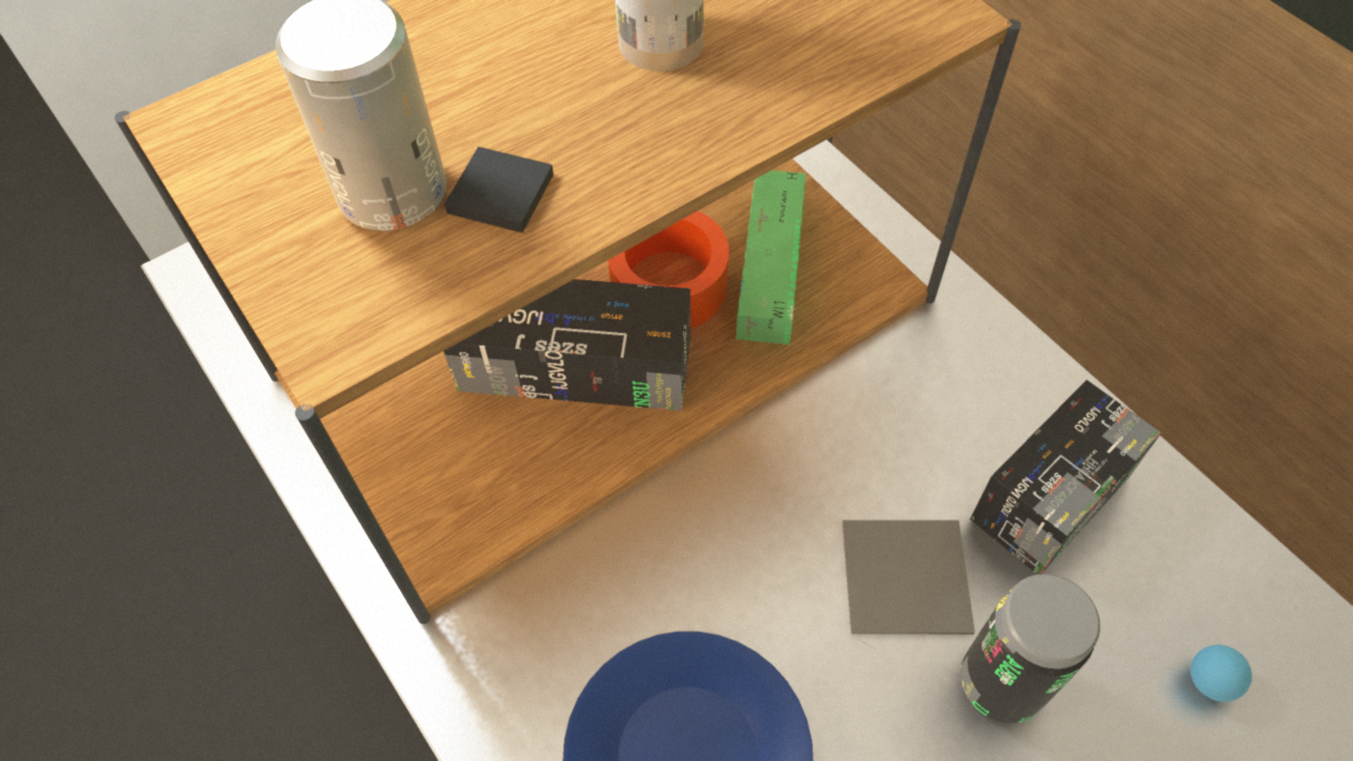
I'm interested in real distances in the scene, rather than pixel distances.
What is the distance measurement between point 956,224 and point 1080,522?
0.261m

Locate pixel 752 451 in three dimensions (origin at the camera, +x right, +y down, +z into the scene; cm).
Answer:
(6.3, 5.9, 91.6)

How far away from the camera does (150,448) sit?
1.833 meters

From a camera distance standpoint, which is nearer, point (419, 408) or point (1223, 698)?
point (1223, 698)

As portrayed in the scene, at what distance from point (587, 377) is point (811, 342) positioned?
20.4 cm

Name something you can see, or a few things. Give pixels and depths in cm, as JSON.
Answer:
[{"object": "box", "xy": [585, 347], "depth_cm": 87.0}, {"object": "can", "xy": [364, 110], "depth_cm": 56.5}]

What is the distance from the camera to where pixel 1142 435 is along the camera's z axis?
83.3cm

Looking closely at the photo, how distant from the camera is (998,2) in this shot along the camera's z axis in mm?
1234

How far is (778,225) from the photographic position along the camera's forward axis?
982 millimetres

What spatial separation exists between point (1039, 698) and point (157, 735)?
1333 mm

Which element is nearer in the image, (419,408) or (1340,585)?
(419,408)

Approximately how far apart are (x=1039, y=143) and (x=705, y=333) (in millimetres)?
575

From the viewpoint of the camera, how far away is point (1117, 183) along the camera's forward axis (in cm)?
122.8

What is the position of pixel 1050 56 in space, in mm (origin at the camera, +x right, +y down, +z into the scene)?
(413, -358, 1212)

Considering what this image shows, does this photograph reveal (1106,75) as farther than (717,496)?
Yes

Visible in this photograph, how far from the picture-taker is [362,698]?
5.260ft

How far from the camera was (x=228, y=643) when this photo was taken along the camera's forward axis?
5.415ft

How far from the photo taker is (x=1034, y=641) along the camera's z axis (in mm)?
687
